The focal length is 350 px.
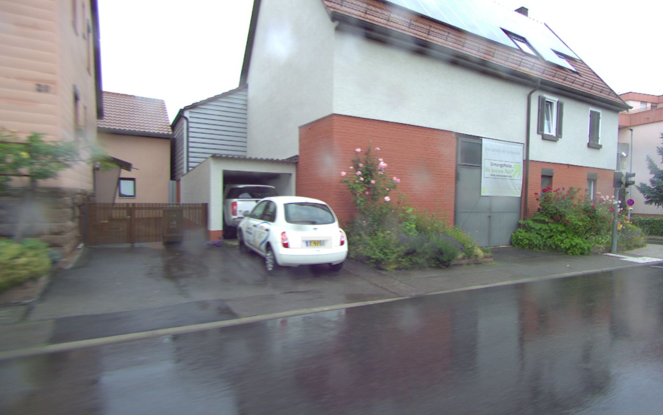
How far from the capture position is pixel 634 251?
1335 cm

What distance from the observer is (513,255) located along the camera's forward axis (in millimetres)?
11114

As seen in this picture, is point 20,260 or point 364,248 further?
point 364,248

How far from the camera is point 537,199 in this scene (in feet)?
44.4

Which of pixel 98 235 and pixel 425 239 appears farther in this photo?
pixel 98 235

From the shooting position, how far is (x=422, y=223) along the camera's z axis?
11.1 metres

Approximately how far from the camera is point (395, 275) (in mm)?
7974

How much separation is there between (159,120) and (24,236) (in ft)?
48.8

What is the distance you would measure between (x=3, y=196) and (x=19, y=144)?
152cm

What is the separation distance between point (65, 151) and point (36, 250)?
1604 millimetres

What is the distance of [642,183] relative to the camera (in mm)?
28316

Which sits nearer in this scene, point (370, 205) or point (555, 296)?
point (370, 205)

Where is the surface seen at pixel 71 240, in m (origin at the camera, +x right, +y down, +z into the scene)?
(-5.56, 0.68, 7.69)

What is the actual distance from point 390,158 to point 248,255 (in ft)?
16.2

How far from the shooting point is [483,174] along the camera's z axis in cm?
1259

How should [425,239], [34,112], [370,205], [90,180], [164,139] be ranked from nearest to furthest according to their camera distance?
[34,112] < [425,239] < [370,205] < [90,180] < [164,139]

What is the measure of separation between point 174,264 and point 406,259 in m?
6.64

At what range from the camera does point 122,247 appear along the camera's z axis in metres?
9.33

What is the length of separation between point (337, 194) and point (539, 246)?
843cm

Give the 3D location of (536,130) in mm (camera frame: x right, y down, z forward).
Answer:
(8234, -2964, 14093)

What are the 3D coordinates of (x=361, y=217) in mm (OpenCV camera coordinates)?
(805, 252, 9567)

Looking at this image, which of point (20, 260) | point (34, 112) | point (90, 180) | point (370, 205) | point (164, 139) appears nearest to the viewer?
point (20, 260)

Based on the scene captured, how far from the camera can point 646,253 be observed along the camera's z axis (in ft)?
41.8
